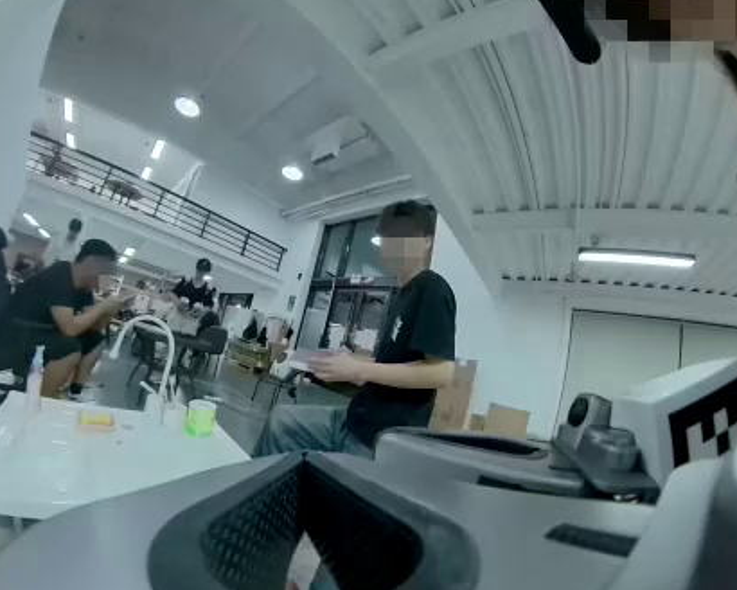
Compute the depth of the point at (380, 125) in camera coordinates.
Roughly 1.71 meters.

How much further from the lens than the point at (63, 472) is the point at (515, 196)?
Roughly 2.21 meters.

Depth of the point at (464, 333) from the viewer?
Roughly 4.45 meters.

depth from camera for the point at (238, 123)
Roughly 5.36 meters.

